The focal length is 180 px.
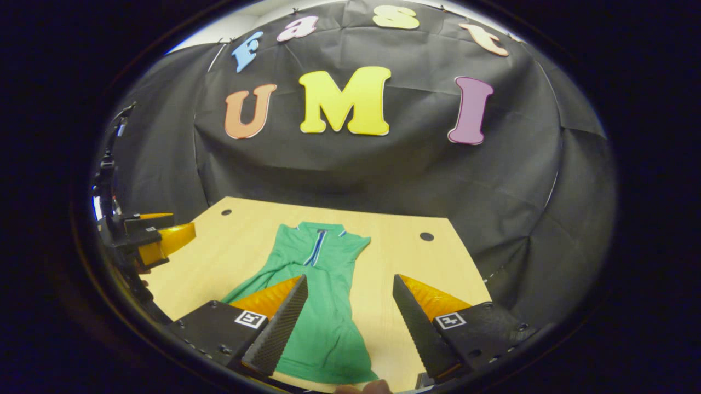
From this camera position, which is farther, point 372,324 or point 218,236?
point 218,236

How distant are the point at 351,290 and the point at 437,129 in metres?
0.626

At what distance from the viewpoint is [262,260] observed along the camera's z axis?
43.4 cm

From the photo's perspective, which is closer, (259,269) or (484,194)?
(259,269)

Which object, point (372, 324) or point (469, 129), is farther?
point (469, 129)

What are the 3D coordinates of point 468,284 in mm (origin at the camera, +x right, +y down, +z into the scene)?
(332, 270, 362)

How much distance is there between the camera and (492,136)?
0.451m

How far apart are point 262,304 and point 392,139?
0.621 metres

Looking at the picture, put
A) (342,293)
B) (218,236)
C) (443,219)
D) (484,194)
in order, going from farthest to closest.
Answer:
(443,219)
(484,194)
(218,236)
(342,293)

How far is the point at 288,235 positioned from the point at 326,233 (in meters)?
0.130

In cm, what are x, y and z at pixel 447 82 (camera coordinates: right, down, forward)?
(32.9, -46.6, 39.9)

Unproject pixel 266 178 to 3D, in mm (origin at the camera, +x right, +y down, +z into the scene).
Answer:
(-404, -122, 757)

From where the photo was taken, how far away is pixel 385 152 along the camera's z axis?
0.609 metres

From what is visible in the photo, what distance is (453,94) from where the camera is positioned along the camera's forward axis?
1.364 feet

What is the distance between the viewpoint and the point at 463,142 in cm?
50.7

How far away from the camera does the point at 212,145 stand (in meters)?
0.700

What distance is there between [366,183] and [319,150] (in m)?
0.242

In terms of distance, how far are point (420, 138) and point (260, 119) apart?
26.01 inches

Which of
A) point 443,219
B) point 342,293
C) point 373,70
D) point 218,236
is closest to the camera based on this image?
point 342,293

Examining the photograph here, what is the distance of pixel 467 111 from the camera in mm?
434

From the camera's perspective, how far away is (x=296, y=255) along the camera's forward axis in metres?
0.461

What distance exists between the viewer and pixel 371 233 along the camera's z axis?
0.601m

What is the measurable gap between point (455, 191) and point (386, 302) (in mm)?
549
